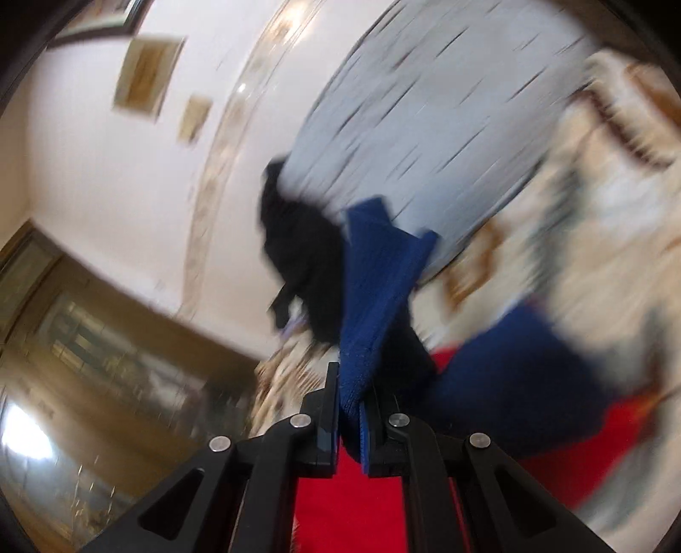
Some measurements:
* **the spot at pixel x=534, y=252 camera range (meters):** 0.213
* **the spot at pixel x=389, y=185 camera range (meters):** 0.329
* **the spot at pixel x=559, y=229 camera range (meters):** 0.184
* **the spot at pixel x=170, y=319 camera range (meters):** 1.231
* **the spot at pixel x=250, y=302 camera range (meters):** 1.222
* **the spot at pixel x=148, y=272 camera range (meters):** 1.154
